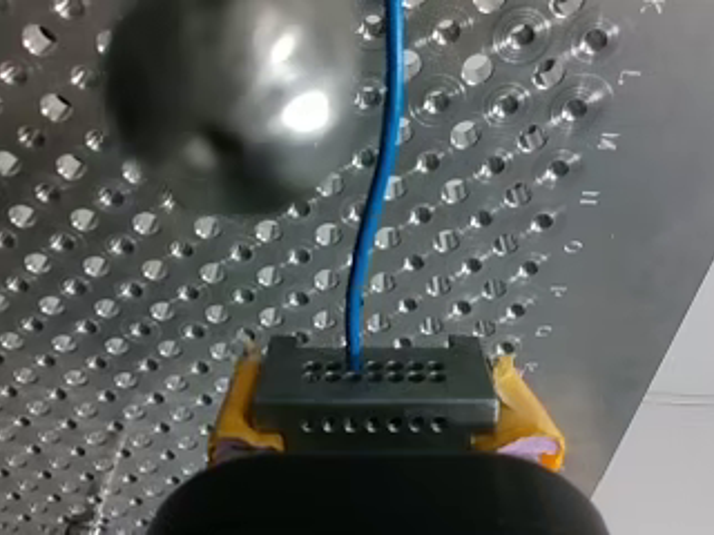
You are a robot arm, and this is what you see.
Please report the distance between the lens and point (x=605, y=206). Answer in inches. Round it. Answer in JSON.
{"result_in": 9}
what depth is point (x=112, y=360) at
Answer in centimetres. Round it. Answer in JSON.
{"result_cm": 27}
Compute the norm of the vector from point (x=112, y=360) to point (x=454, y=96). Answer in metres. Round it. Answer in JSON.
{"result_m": 0.17}
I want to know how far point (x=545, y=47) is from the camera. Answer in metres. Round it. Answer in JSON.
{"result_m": 0.19}
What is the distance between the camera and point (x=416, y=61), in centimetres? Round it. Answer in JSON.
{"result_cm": 19}
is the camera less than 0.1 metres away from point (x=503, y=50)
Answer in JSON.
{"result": false}
